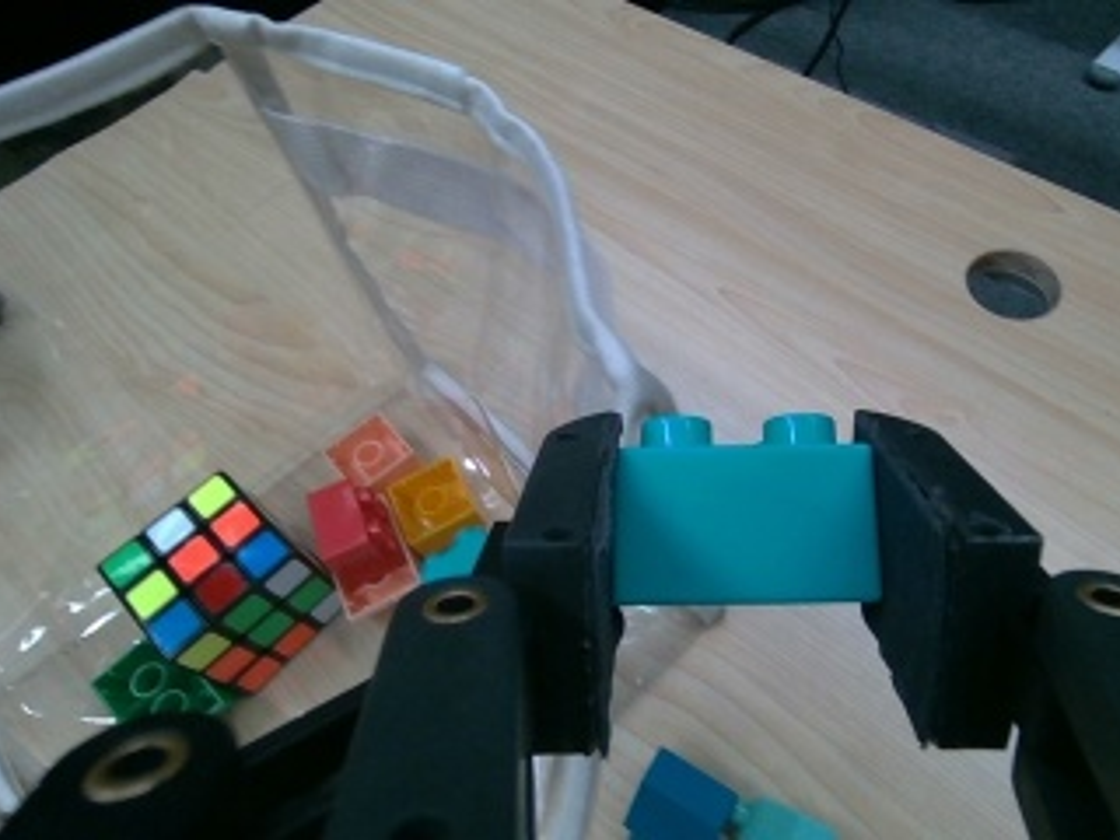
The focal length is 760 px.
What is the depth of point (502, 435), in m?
0.368
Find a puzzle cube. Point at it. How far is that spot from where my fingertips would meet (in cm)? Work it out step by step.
Where the fingertips would meet: pixel (730, 479), depth: about 11.2 cm
Puzzle cube: pixel (225, 593), depth: about 27.5 cm
Ahead = object depth - fingertip depth = 27.5 - 11.2 = 16.3 cm
Right of the fingertips: about -17.0 cm
Down from the fingertips: about 5.4 cm
Straight-line distance = sqrt(ahead^2 + right^2 + down^2) = sqrt(16.3^2 + (-17.0)^2 + 5.4^2) = 24.2 cm
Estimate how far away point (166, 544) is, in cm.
28.7
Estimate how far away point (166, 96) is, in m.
0.526
